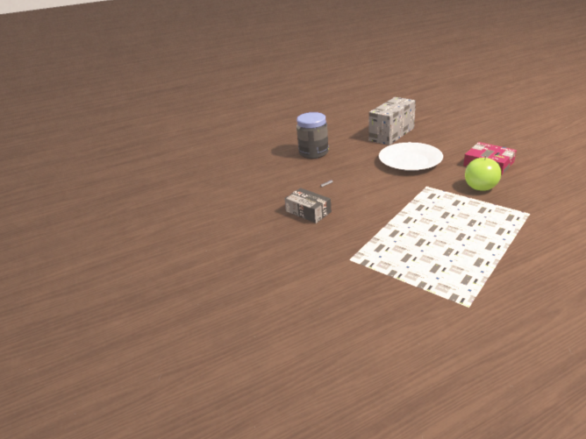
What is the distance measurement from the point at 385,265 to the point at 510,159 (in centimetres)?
45.1

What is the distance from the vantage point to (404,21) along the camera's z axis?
2.463 meters

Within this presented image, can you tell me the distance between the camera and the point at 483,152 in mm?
997

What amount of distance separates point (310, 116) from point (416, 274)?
0.533 m

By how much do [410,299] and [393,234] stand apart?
172 millimetres

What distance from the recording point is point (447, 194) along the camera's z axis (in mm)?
922

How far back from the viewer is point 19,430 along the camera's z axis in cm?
56.0

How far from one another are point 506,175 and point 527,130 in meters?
0.266

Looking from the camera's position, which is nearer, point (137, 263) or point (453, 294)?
point (453, 294)

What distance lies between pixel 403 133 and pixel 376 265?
55.3 centimetres

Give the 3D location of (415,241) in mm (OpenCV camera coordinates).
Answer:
(219, 39, 798)

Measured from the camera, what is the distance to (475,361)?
1.878 feet

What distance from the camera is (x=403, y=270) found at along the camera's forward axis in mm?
736

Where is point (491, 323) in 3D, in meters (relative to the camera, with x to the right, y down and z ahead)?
(0.279, 0.147, 0.622)

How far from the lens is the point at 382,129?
3.730 feet

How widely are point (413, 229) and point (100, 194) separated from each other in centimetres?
71.2

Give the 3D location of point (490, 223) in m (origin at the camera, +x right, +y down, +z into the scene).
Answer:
(0.367, 0.007, 0.823)

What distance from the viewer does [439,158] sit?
102.5cm

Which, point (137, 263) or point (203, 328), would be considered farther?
point (137, 263)

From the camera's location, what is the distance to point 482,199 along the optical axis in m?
0.893
